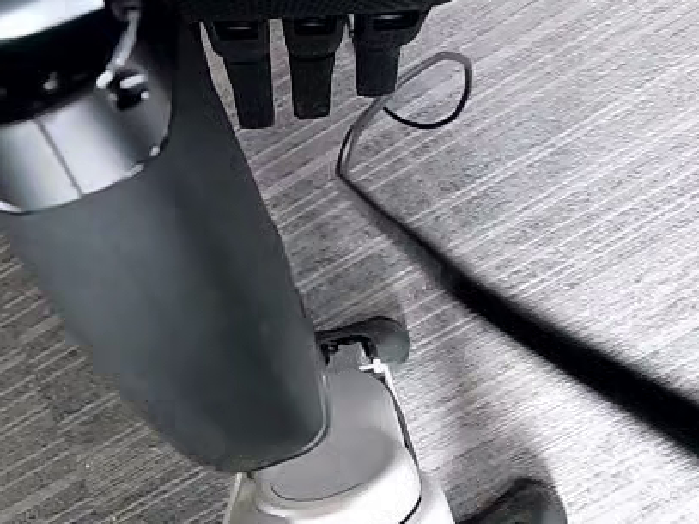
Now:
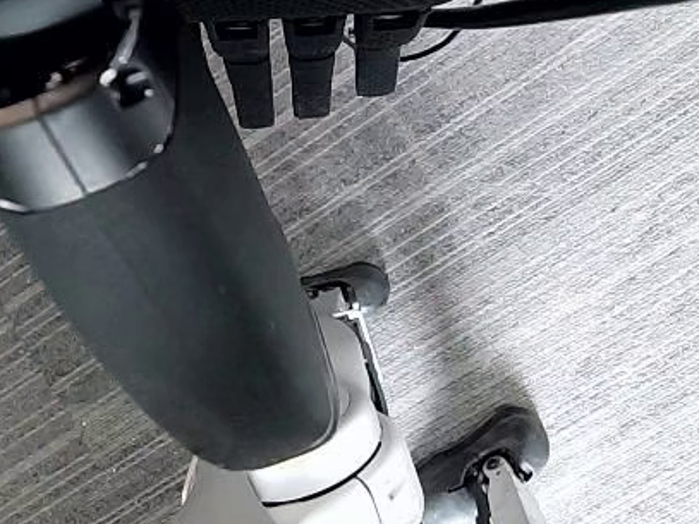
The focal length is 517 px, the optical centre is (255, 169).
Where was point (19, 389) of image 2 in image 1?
[25, 424]
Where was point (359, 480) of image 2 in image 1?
out of view
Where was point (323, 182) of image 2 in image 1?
[346, 233]
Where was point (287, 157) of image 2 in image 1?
[311, 206]
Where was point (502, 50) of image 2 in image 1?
[527, 116]
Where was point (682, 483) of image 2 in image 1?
out of view
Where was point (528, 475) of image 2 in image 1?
out of view
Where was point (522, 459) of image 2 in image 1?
out of view
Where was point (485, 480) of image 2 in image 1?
out of view
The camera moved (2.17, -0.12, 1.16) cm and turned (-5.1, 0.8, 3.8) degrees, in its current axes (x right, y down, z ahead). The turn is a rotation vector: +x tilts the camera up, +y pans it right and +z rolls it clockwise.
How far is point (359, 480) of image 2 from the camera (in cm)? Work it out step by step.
Same point in image 1: out of view, so can't triangulate
Depth: about 22.4 cm
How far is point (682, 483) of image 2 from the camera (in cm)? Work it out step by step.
Same point in image 1: out of view, so can't triangulate
Depth: about 53.0 cm
